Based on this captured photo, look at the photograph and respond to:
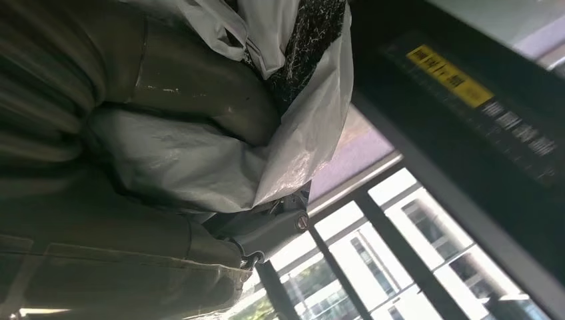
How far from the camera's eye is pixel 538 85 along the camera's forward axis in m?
0.300

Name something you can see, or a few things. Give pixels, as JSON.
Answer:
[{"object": "bag", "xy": [200, 161]}]
